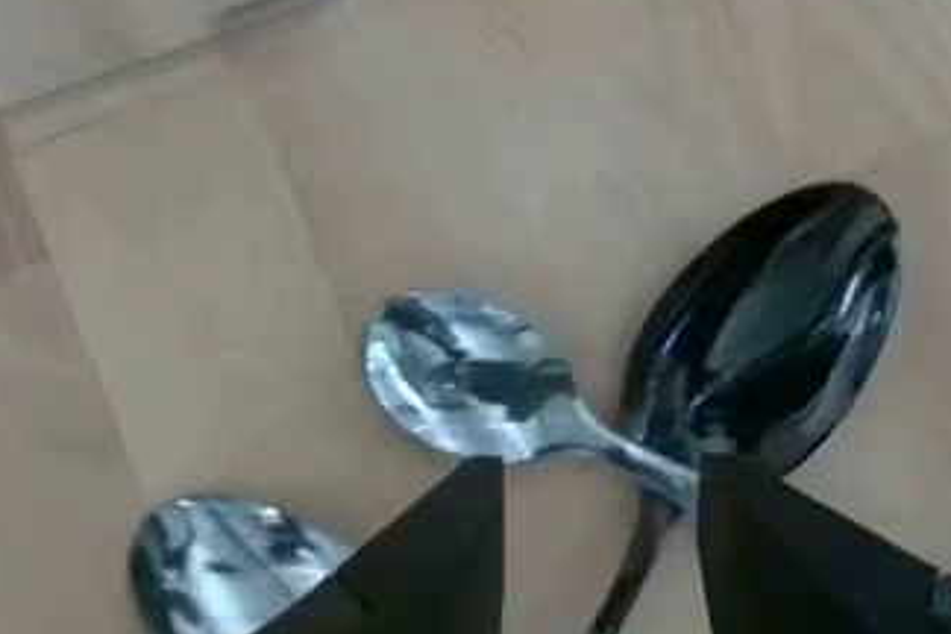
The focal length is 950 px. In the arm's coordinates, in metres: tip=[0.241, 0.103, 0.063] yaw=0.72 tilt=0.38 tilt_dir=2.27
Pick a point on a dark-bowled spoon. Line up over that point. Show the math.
Dark-bowled spoon: at (761, 347)
Where the gripper would land: (565, 433)
Offset right in the picture ≈ 0.033 m
Offset up in the picture ≈ 0.016 m
Picture right, in the arm's axes = (cos(yaw), sin(yaw)) = (cos(0.72), sin(0.72)) = (0.752, 0.659)
Picture up, in the arm's axes = (-sin(yaw), cos(yaw)) = (-0.659, 0.752)
Move = offset right × picture right + offset up × picture up = 0.033 × (0.752, 0.659) + 0.016 × (-0.659, 0.752) = (0.014, 0.034) m
Goal = tip + move = (0.241, 0.103) + (0.014, 0.034) = (0.255, 0.137) m
Distance to move = √(0.014² + 0.034²) = 0.037 m
Lined up to begin with (within 0.02 m)? 0.037 ≥ 0.02, so no
